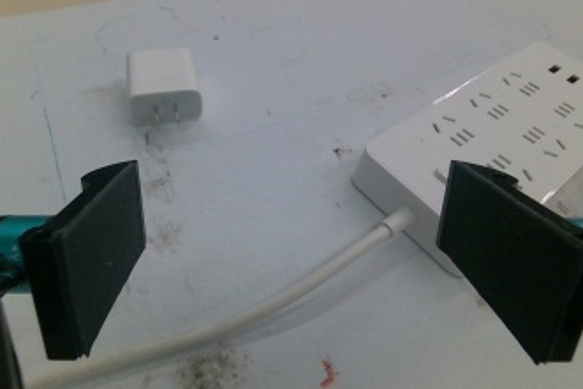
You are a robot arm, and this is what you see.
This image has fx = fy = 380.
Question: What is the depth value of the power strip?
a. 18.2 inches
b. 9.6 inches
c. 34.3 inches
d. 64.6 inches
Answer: b

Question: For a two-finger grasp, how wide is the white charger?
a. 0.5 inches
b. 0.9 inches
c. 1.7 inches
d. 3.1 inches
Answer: c

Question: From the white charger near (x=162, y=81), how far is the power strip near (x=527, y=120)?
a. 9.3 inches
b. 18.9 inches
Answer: a

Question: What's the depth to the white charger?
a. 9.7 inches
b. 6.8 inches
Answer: a

